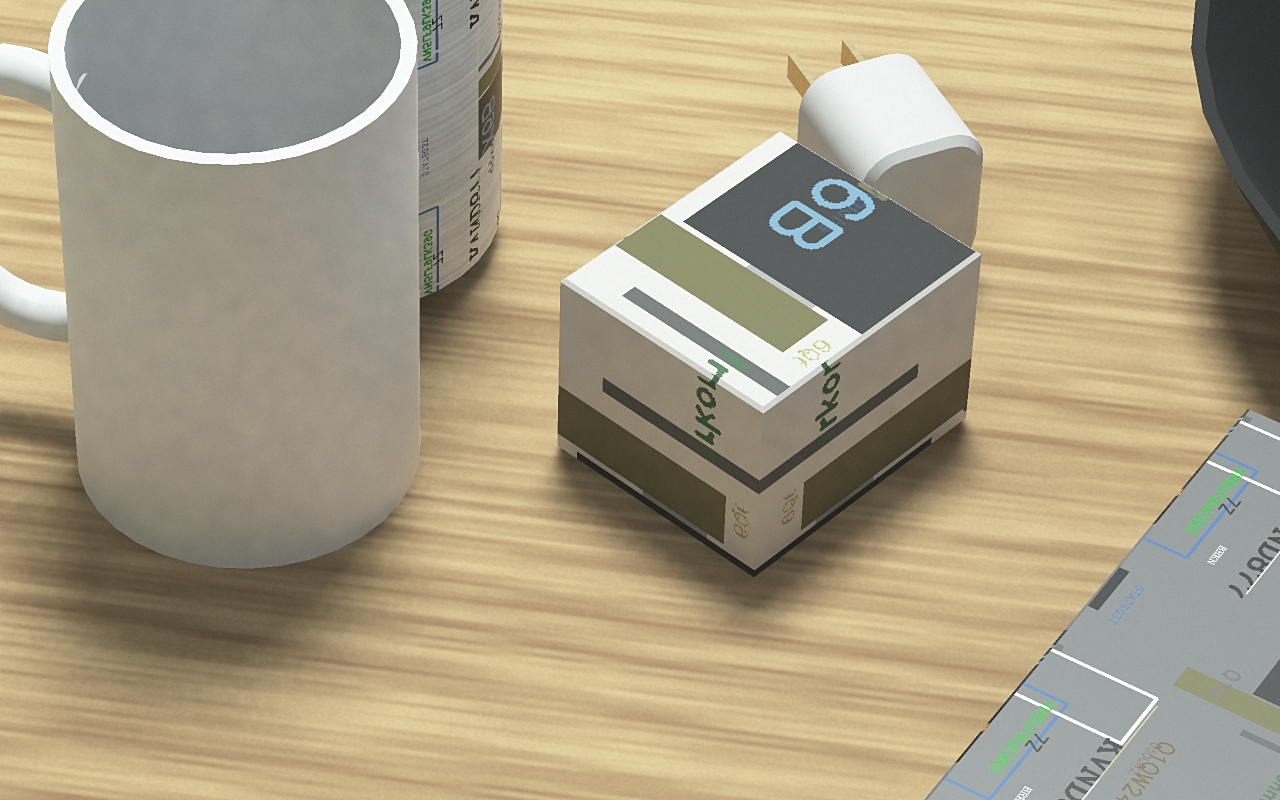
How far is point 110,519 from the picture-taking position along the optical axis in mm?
993

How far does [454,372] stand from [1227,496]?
0.596 feet

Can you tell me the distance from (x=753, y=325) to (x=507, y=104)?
0.454 ft

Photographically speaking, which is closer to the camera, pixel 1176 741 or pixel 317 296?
pixel 1176 741

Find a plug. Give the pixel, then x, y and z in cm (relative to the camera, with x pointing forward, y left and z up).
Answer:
[893, 136], at (102.8, -5.2, 5.4)

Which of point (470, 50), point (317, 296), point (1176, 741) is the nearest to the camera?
point (1176, 741)

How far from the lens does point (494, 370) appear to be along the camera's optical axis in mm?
1030

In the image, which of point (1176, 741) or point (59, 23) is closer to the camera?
point (1176, 741)

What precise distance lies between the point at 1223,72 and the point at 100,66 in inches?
9.46

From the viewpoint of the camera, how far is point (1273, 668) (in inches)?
35.10

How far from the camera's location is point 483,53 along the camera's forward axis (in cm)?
101.0

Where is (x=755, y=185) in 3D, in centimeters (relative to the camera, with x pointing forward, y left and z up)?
(100.4, -2.3, 4.3)

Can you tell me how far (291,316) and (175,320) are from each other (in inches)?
0.86

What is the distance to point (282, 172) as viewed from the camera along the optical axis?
3.013ft

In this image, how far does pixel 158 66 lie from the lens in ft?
3.207

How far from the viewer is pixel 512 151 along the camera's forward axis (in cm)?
108.0

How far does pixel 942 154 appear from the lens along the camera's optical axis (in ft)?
3.375

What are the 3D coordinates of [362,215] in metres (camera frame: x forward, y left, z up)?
(0.937, 0.052, 0.034)
